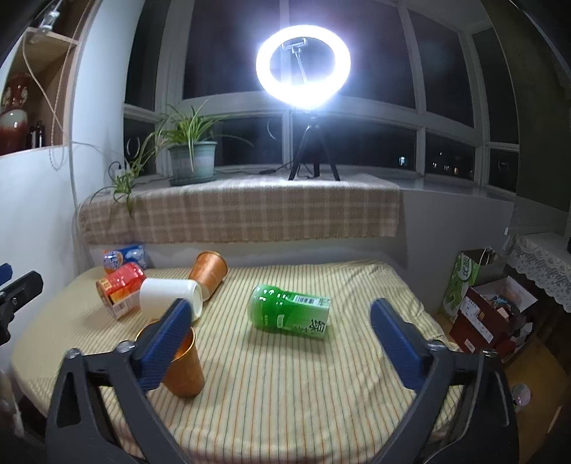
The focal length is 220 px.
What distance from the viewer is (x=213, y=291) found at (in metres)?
0.39

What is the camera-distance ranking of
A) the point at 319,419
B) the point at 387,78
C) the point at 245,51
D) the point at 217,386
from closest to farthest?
the point at 319,419, the point at 217,386, the point at 245,51, the point at 387,78

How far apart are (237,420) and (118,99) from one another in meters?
1.04

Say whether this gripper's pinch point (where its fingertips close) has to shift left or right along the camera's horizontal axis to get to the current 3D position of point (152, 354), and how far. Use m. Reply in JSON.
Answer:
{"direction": "left", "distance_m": 0.050}

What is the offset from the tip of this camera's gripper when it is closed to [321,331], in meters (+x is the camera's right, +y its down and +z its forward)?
(0.053, 0.092, 0.150)

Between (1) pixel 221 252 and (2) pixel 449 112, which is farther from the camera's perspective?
(2) pixel 449 112

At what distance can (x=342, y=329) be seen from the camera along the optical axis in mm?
311

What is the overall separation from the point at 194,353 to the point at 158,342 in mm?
154

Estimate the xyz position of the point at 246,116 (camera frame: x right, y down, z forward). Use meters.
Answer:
(-0.194, -0.670, 1.075)

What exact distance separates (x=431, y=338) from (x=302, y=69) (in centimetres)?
66.7

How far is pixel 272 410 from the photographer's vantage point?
19.0 centimetres

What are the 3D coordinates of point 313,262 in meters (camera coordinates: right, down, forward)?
(0.079, 0.063, 0.542)

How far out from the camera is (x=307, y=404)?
19.7 cm

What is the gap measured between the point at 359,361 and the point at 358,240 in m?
0.33

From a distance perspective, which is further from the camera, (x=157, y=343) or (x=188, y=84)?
(x=188, y=84)

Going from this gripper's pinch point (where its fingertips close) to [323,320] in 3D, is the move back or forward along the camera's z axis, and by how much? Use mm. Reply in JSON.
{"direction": "forward", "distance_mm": 152}

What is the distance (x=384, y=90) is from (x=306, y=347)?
1.46 metres

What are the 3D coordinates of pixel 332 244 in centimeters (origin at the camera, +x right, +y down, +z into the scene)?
(12.5, 1.7, 52.7)

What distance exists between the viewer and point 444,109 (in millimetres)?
1034

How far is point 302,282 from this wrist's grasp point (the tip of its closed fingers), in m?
0.33

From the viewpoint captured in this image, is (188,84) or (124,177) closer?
(124,177)

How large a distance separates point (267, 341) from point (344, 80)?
0.60m

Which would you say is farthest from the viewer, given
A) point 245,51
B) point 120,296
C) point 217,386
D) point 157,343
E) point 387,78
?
point 387,78

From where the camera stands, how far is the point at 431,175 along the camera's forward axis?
1210 mm

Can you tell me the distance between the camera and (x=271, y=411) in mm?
189

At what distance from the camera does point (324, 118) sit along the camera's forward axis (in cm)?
111.1

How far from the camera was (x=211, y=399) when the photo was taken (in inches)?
7.84
